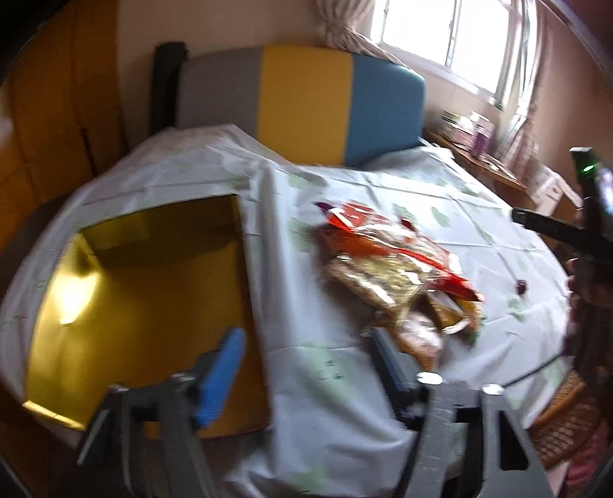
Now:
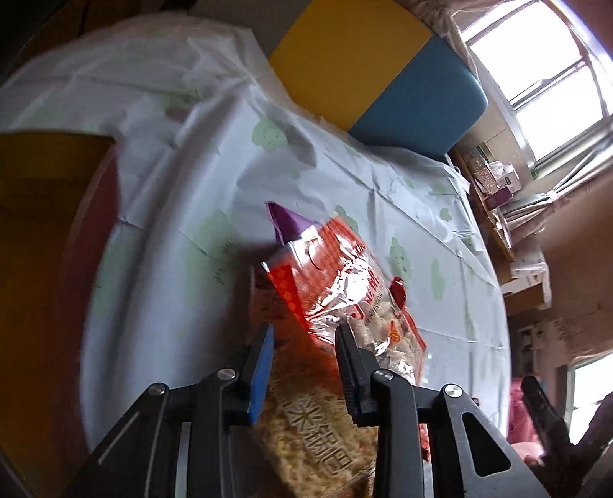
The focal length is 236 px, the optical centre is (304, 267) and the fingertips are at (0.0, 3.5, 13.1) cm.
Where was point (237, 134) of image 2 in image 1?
[281, 185]
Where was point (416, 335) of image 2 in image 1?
[435, 245]
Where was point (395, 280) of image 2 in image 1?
[401, 219]
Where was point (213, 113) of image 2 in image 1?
[264, 179]
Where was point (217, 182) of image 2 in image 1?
[285, 206]
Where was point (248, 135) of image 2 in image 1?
[286, 184]
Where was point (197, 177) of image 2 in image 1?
[277, 206]
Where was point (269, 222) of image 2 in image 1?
[319, 215]
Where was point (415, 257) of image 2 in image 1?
[414, 209]
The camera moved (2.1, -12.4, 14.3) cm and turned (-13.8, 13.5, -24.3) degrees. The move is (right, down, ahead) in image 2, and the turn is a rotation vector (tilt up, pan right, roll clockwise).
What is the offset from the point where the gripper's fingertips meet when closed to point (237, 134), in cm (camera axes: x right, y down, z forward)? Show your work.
Same point in image 1: (281, 185)
Lens distortion: too large to triangulate
Depth ≈ 18.4 cm
Right of the camera ≈ -6.1 cm
Down from the camera ≈ -12.1 cm
From the fingertips = (right, down, depth) - fingertips = (-6.1, -12.1, 18.4) - (0.0, 3.5, 13.1) = (-6.1, -15.6, 5.3) cm
Between the fingers? no
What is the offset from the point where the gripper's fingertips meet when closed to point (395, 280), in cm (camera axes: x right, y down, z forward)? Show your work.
Same point in image 1: (401, 219)
Lens distortion: small
Corrected for the turn = (401, 219) rotated by (13.8, -13.5, 24.3) degrees = (368, 197)
Disparity in y = 197 - 280 = -83 px
Pixels from centre = 197 - 267 = -70 px
Depth = (focal length · move down - pixels from centre · move ahead) / disparity = (236 · (-12.4) - (-70) · 14.3) / (-83) = (-2926.4 - (-1001)) / (-83) = -1925.4 / (-83) = 23.2 cm
Right of the camera ≈ 9.5 cm
Down from the camera ≈ 1.4 cm
From the fingertips = (right, down, depth) - fingertips = (9.5, 1.4, 23.2) - (0.0, 3.5, 13.1) = (9.5, -2.1, 10.1) cm
Between the fingers? no
